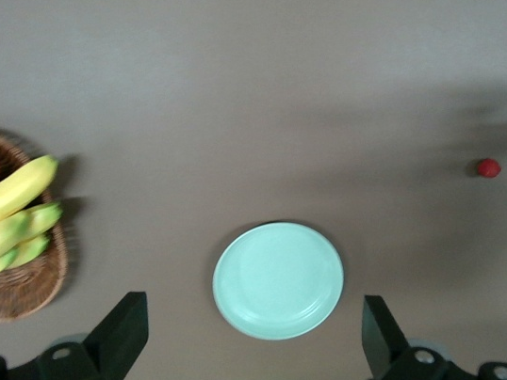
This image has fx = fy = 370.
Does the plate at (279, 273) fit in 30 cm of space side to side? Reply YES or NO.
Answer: YES
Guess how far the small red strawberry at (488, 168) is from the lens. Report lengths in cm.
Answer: 56.0
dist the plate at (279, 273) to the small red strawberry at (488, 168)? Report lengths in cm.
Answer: 36.3
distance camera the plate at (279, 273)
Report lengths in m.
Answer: 0.578
